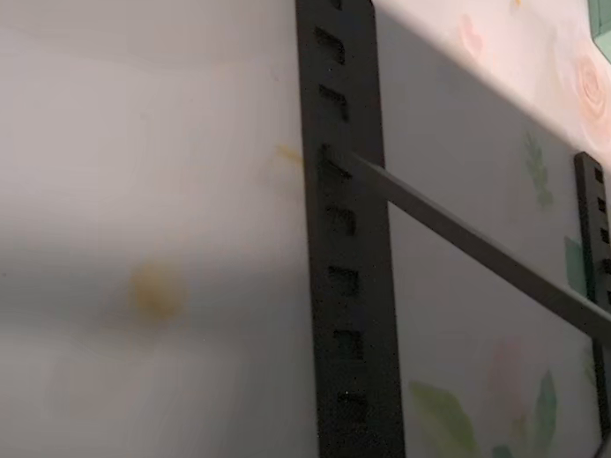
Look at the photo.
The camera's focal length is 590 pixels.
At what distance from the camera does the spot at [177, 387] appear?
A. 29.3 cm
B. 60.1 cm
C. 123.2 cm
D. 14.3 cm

D

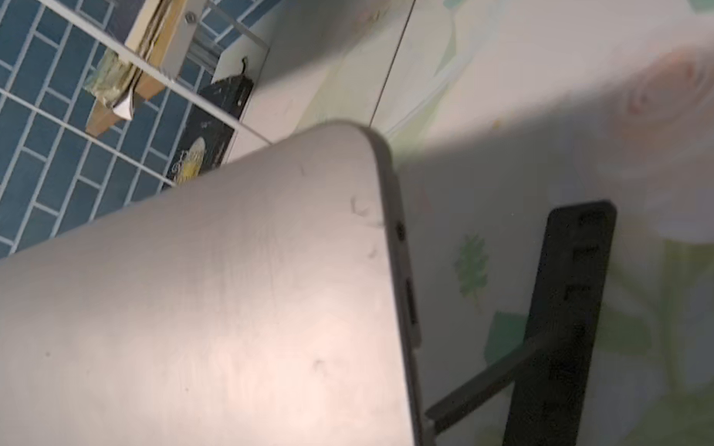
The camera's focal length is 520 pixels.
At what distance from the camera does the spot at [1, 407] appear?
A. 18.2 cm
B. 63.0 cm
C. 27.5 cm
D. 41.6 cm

A

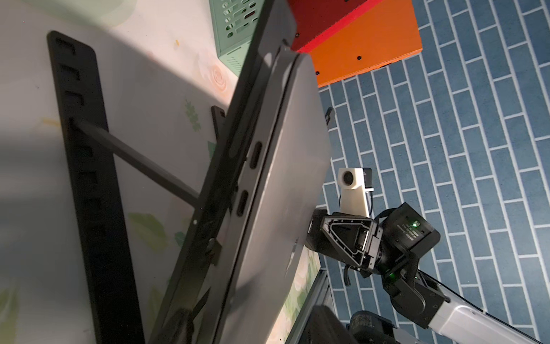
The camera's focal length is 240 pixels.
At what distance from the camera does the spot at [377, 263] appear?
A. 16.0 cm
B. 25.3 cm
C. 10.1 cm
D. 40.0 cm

D

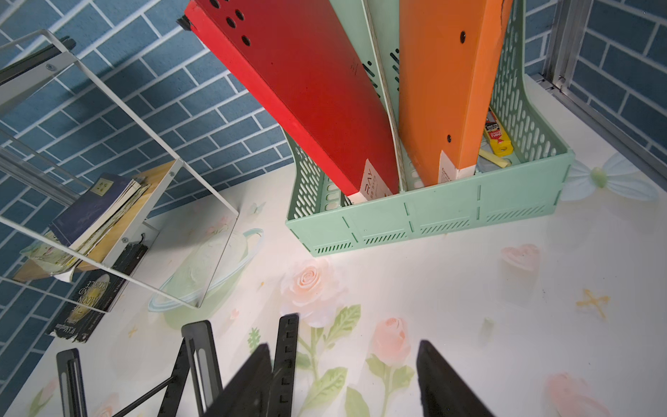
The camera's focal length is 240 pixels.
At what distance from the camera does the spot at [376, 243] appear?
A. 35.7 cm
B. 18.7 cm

A

